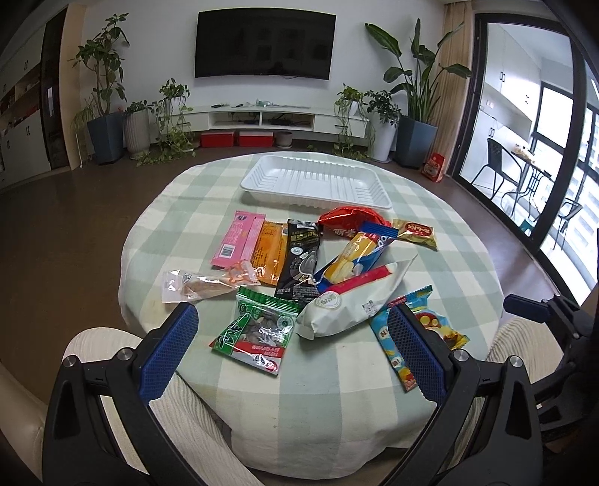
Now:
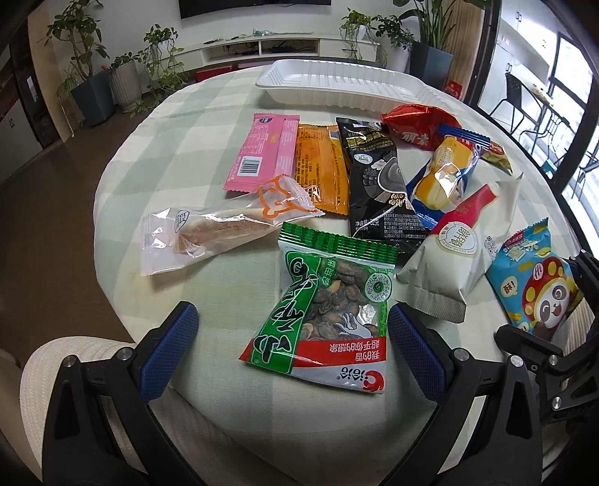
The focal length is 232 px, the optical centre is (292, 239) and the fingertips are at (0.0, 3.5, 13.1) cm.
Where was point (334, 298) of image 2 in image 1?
[259, 325]
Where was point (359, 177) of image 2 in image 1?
[289, 263]
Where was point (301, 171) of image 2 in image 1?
[256, 258]
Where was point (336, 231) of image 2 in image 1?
[267, 293]
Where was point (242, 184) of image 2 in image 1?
[221, 262]
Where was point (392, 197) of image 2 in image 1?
[302, 276]
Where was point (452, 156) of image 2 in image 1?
[355, 249]
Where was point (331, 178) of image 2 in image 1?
[272, 263]
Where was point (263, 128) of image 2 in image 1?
[239, 224]
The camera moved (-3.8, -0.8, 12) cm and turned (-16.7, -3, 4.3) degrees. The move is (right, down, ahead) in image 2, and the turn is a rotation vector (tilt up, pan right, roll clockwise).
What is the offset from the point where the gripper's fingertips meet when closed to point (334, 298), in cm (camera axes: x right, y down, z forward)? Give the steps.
Same point in image 1: (259, 325)
Lens distortion: too large to triangulate
Depth ≈ 10.5 cm
Right of the camera ≈ 2.0 cm
Down from the camera ≈ 2.8 cm
From the fingertips = (right, down, depth) − fingertips = (2.0, 2.8, 10.5) − (0.0, 3.5, 13.1) = (2.0, -0.7, -2.6) cm
Between the fingers? maybe
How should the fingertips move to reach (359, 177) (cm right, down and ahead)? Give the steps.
Same point in image 1: (289, 263)
Lens distortion: too large to triangulate
Depth ≈ 15.7 cm
Right of the camera ≈ 4.9 cm
Down from the camera ≈ -4.5 cm
From the fingertips = (right, down, depth) − fingertips = (4.9, -4.5, 15.7) − (0.0, 3.5, 13.1) = (4.9, -8.0, 2.6) cm
Between the fingers? no
